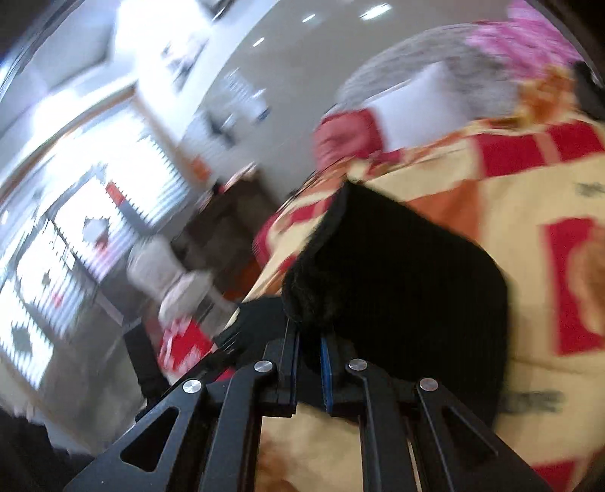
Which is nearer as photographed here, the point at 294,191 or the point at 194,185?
the point at 294,191

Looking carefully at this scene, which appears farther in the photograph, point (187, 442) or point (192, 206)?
point (192, 206)

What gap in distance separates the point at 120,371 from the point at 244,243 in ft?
6.333

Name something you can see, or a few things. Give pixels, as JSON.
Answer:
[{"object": "pinched black pants", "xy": [408, 273]}]

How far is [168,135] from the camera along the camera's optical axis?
83.84 inches

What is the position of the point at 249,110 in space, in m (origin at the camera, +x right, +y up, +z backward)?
(-0.451, 1.183, -1.527)

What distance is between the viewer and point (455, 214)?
10.03 inches

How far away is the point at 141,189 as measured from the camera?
6.623ft

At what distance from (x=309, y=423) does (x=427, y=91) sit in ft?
3.190

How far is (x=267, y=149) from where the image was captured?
1736 mm

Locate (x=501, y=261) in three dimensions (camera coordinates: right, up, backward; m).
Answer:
(0.198, -0.002, -0.175)

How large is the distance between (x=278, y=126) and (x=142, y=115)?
1.930m

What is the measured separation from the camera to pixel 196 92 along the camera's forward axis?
61.48 inches

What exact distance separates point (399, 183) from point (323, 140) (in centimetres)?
77.6

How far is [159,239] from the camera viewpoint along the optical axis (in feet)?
5.990

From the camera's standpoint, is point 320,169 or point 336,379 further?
point 320,169

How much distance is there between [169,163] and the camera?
2206 mm

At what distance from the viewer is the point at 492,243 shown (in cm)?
19.7
